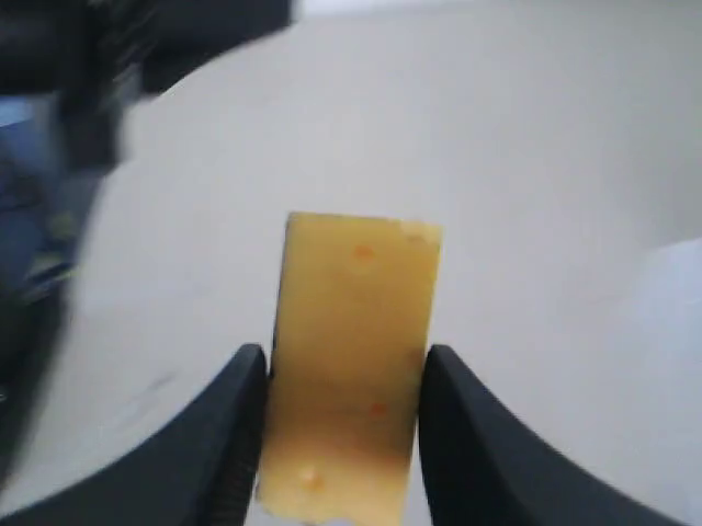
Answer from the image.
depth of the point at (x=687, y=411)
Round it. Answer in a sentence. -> The camera sees the point at (x=687, y=411) at a depth of 35 cm.
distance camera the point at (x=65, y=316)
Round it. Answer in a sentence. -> By my estimate, the point at (x=65, y=316) is 41 cm from the camera.
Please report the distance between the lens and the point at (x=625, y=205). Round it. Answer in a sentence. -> The depth at the point at (x=625, y=205) is 47 cm.
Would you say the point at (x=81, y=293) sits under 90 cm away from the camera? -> Yes.
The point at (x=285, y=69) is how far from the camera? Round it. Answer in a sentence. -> Seen from the camera, the point at (x=285, y=69) lies at a depth of 65 cm.
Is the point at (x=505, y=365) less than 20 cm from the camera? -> No.
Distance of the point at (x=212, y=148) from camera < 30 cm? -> No.
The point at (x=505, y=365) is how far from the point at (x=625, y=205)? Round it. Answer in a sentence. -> The distance from the point at (x=625, y=205) to the point at (x=505, y=365) is 20 cm.
